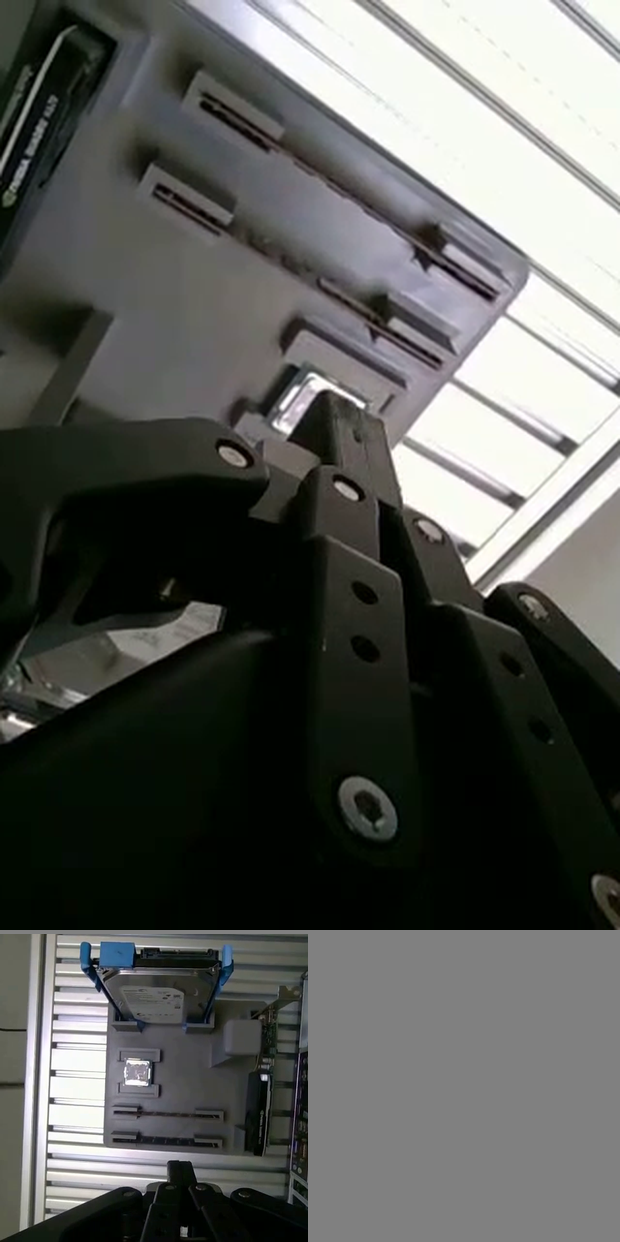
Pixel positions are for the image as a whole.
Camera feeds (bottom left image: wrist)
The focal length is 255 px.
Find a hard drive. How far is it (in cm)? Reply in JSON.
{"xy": [155, 995], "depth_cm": 24.2}
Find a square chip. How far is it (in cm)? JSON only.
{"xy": [136, 1073], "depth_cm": 33.3}
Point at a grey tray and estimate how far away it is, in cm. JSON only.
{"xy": [175, 1055], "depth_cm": 34.2}
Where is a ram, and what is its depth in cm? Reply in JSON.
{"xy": [168, 1115], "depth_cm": 34.1}
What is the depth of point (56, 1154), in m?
0.358
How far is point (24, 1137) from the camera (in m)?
0.358
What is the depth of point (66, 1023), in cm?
35.4
